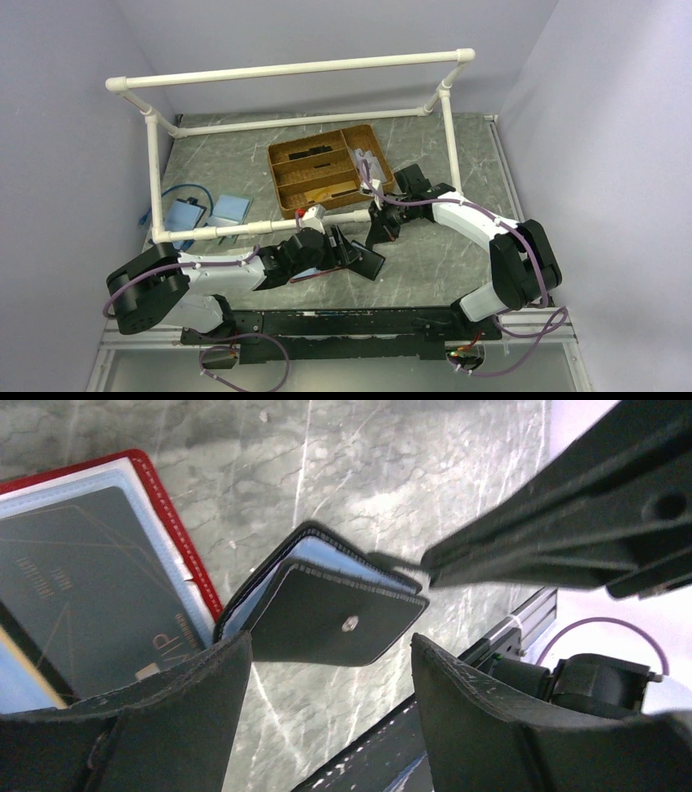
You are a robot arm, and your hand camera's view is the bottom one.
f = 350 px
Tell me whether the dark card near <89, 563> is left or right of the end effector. left
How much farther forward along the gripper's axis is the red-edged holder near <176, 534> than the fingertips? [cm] 3.7
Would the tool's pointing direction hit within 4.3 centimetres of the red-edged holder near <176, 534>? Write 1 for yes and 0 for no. 0
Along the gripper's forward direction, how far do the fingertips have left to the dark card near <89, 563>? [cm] 1.1
